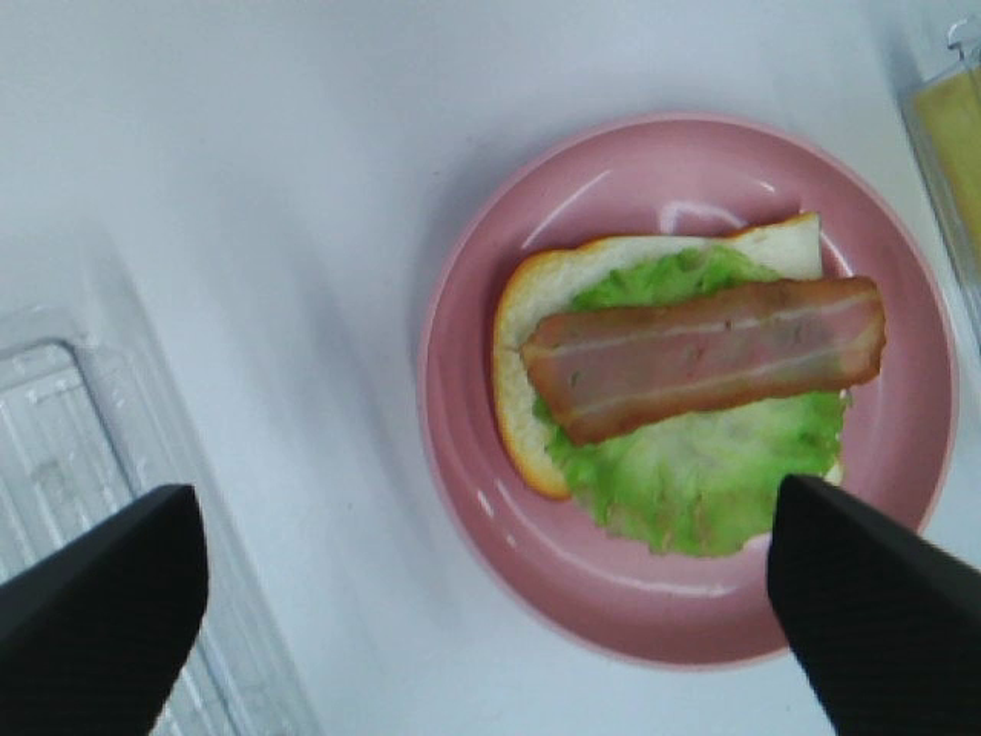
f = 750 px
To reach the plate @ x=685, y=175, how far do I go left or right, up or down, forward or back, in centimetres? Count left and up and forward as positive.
-8.1, 2.5, 20.1
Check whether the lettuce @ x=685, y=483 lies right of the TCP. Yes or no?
yes
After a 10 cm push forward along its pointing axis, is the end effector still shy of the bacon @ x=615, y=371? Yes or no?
yes
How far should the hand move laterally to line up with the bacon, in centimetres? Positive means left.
-4.8
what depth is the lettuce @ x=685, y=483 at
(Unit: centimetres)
28.0
